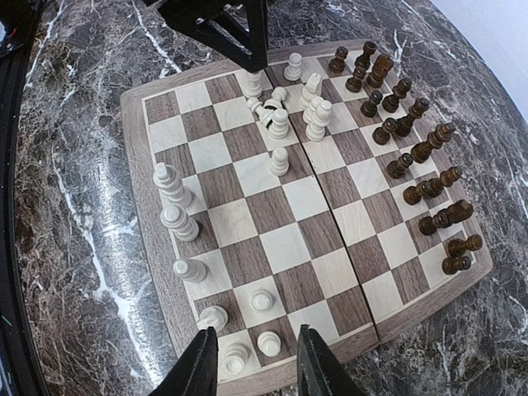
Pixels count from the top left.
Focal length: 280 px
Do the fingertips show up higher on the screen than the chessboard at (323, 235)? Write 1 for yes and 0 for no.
0.
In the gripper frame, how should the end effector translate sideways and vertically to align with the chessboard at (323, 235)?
Right by 4.9 centimeters, down by 2.6 centimeters.
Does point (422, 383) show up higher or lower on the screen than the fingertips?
Lower.
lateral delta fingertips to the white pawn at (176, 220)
Left by 4.7 centimeters.
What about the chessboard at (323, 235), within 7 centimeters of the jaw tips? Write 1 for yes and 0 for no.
0
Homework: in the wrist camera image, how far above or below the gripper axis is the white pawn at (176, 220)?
Up by 0.7 centimeters.
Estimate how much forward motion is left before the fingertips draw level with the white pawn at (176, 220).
7.7 centimeters.
